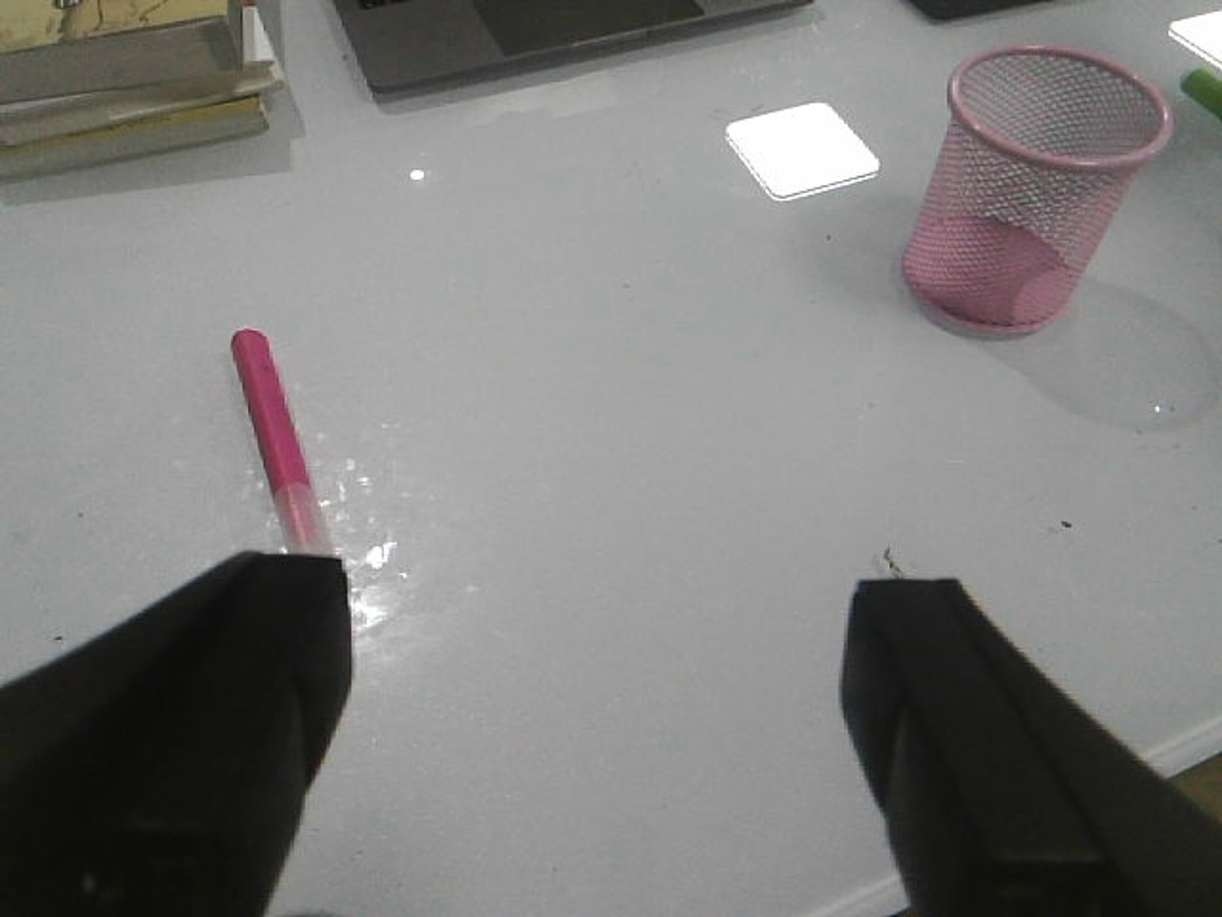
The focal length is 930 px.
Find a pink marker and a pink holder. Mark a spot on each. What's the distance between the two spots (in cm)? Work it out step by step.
Pink marker: at (294, 497), depth: about 37.3 cm
Pink holder: at (1054, 128), depth: about 43.4 cm
Difference in the image plane: about 36.8 cm
Depth difference = 43.4 - 37.3 = 6.1 cm
Distance = sqrt(difference in the image plane^2 + depth difference^2) = sqrt(36.8^2 + 6.1^2) = 37.3 cm
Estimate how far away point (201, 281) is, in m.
0.467
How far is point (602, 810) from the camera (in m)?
0.308
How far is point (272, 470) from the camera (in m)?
0.382
